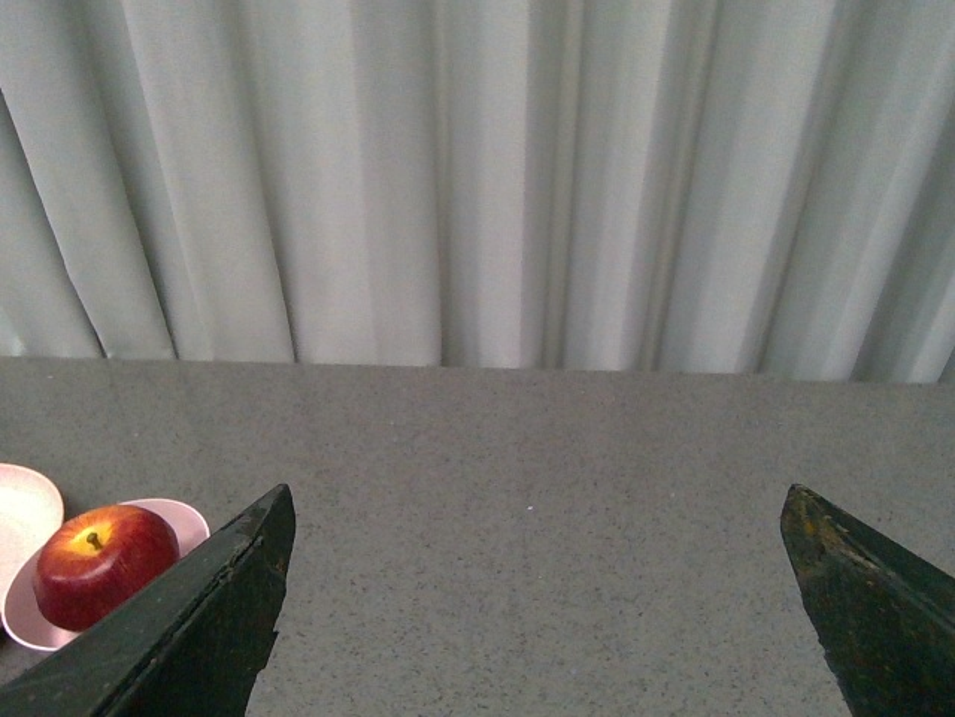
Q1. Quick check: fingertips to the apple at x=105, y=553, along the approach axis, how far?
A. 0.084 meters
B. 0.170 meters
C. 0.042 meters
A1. B.

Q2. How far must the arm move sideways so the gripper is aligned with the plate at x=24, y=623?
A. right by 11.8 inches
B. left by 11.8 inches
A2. B.

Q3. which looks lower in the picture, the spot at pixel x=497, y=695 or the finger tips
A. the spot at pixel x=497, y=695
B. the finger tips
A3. A.

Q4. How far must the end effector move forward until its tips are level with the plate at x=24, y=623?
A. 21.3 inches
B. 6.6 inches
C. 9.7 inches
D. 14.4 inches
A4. B.

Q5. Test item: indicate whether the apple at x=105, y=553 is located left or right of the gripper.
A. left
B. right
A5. A.

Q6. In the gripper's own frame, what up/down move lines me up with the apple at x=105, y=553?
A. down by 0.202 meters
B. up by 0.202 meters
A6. A.

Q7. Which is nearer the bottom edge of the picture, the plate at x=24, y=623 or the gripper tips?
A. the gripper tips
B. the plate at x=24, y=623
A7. B.

